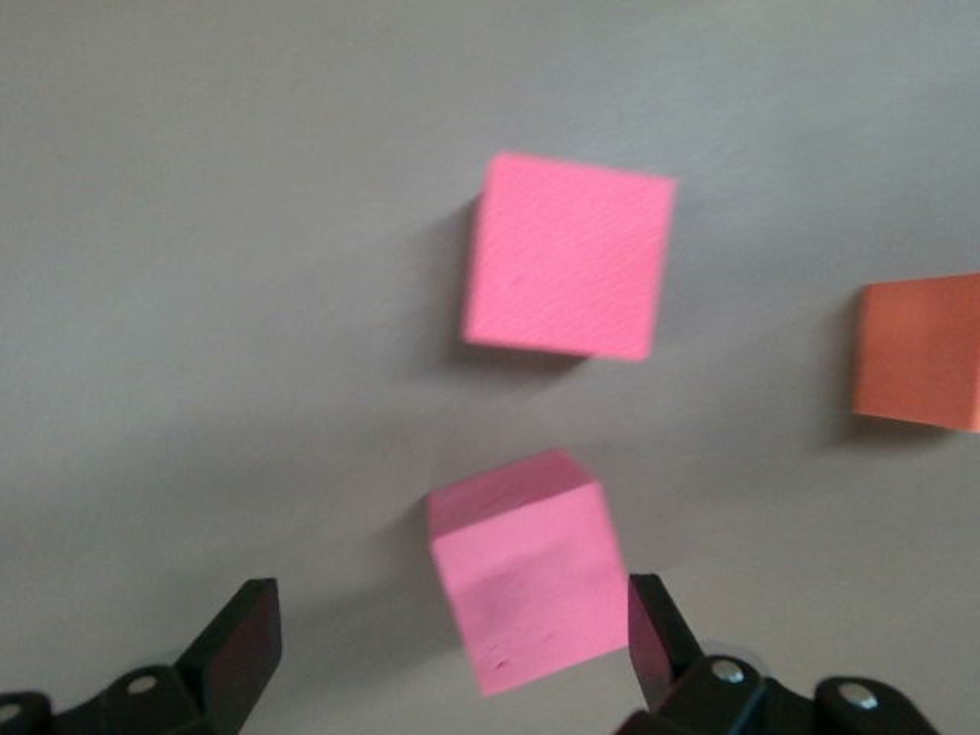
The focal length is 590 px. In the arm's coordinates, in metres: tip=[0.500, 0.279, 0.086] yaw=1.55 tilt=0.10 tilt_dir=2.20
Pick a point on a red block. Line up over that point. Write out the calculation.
Red block: pixel (527, 590)
Going straight down, the gripper lands at: (452, 547)
Offset right in the picture: about 0.024 m
Offset up in the picture: about -0.015 m
Picture right, in the arm's axes = (cos(yaw), sin(yaw)) = (cos(1.55), sin(1.55)) = (0.021, 1.000)
Picture up, in the arm's axes = (-sin(yaw), cos(yaw)) = (-1.000, 0.021)
Move = offset right * picture right + offset up * picture up = 0.024 * (0.021, 1.000) + (-0.015) * (-1.000, 0.021) = (0.016, 0.024) m
Goal = tip + move = (0.500, 0.279) + (0.016, 0.024) = (0.516, 0.303) m
Length of the move = sqrt(0.016^2 + 0.024^2) = 0.029 m
Lined up before the move (within 0.02 m)? 0.029 >= 0.02, so no
